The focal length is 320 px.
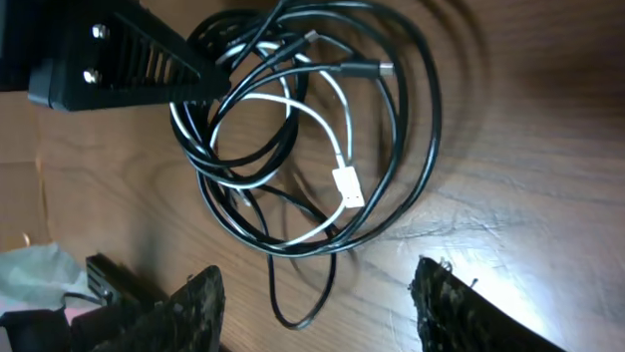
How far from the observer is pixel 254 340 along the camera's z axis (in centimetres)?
31.1

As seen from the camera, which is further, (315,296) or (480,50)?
(315,296)

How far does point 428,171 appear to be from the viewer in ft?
0.588

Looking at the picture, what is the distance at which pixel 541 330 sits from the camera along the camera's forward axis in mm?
159

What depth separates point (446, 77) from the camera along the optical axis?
174mm

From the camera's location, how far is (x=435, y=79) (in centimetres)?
17.4

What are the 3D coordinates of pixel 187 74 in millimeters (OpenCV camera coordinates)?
(-66, -54, 170)

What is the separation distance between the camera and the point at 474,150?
0.169 meters

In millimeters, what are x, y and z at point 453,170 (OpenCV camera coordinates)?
(77, -3, 177)

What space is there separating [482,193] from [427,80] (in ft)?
0.225

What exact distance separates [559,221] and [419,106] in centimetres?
8.9

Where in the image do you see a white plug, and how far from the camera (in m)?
[346, 186], 0.214 m

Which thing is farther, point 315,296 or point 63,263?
point 63,263

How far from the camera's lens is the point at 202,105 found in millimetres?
182

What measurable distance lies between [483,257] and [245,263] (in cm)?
20.8

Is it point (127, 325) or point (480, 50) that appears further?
point (127, 325)

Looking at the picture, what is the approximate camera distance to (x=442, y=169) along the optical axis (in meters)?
0.181

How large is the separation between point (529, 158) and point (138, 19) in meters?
0.196
